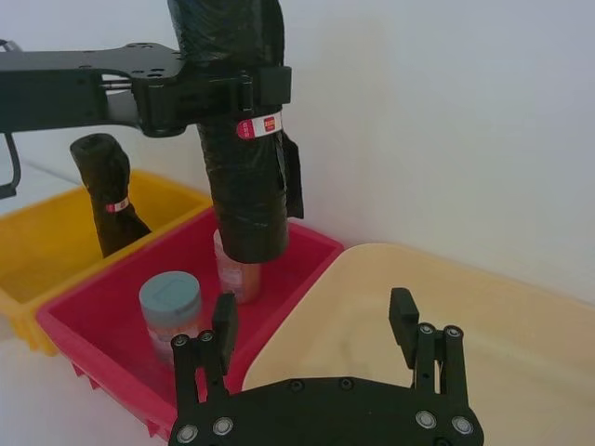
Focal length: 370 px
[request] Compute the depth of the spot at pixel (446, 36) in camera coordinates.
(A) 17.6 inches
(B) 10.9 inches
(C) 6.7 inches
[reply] (B) 10.9 inches
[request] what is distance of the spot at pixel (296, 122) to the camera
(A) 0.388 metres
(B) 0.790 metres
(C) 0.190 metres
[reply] (A) 0.388 metres
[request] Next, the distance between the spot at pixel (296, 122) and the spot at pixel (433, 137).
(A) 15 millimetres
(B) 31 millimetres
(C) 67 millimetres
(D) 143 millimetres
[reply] (D) 143 millimetres
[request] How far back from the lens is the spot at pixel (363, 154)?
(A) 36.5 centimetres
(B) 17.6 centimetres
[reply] (A) 36.5 centimetres
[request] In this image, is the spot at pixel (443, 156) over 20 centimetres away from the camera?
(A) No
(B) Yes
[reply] (B) Yes
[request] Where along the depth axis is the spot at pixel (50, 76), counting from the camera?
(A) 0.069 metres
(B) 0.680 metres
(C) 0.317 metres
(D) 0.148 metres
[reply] (D) 0.148 metres
